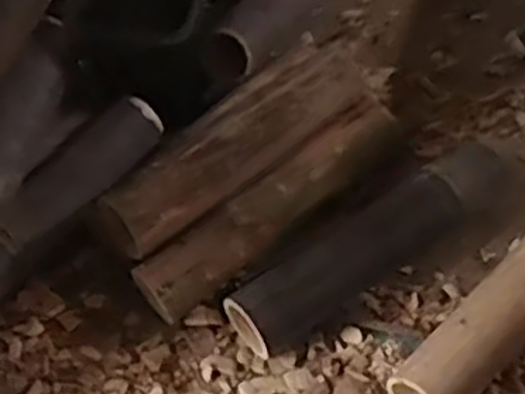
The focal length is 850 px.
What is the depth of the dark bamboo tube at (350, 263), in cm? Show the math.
Endpoints: (238, 336), (505, 157)
Real size ≈ 26.5 cm
Size in the image = √((505 − 238)² + (336 − 157)²) = 321 px
Depth = focal length × real size ÷ size in the image = 850 × 26.5 ÷ 321 = 70.2 cm
